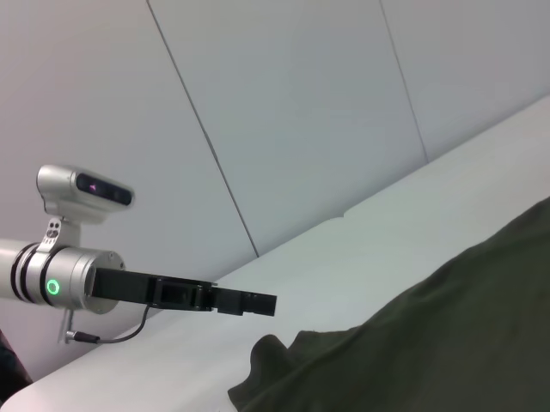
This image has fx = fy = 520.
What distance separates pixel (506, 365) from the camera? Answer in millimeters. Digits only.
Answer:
439
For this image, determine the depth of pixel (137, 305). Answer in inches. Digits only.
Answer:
33.5
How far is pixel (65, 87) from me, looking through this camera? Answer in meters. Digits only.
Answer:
0.755
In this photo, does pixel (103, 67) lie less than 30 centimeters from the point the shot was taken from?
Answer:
Nope
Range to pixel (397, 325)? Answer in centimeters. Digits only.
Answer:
53.1
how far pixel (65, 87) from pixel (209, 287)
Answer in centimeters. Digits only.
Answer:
45.0
